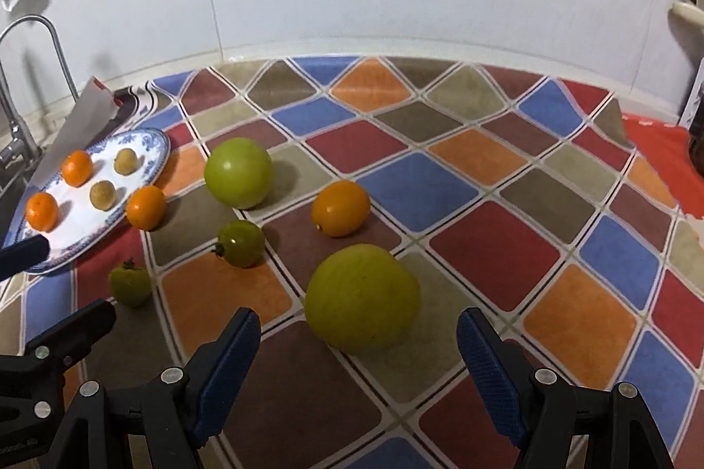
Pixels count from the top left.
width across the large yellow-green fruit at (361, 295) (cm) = 4.7
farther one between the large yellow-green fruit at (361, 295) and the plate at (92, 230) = plate
